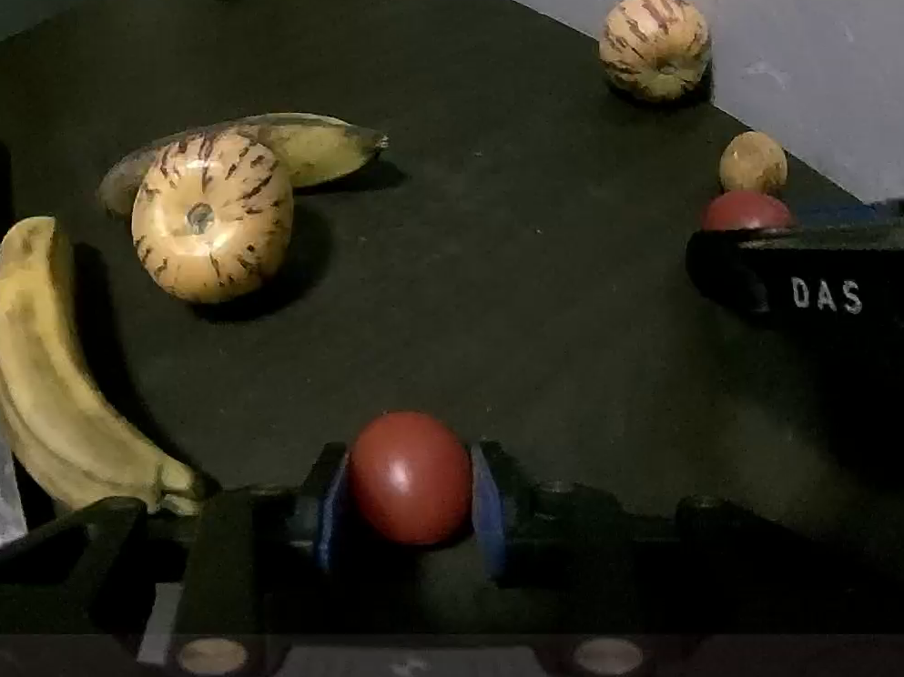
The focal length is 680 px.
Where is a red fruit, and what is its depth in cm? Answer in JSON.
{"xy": [411, 477], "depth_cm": 14.7}
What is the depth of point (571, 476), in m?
0.175
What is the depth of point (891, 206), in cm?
17.0
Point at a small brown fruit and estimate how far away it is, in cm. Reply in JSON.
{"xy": [755, 165], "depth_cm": 22.8}
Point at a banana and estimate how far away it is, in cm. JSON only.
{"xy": [319, 148], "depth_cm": 24.4}
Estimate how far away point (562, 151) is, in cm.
27.4
